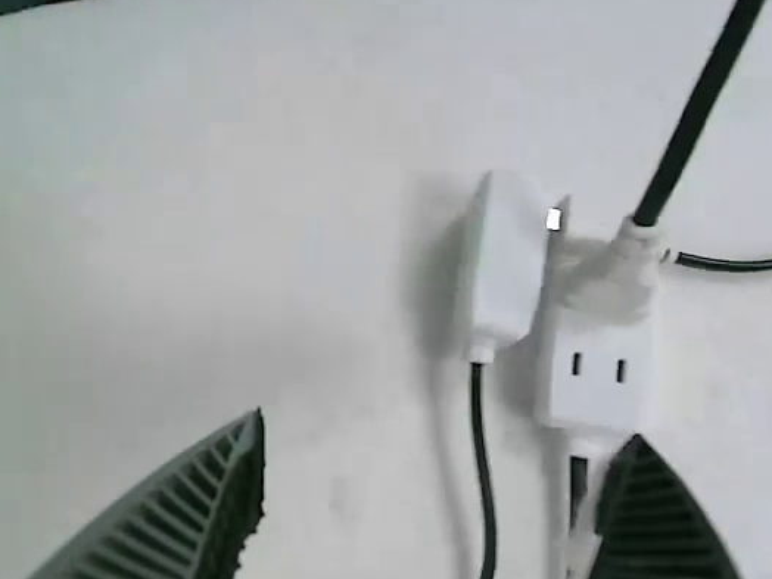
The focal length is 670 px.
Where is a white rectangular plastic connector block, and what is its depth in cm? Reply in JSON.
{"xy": [503, 226], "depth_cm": 18.1}
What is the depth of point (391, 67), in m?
0.203
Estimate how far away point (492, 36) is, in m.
0.200
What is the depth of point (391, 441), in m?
0.193
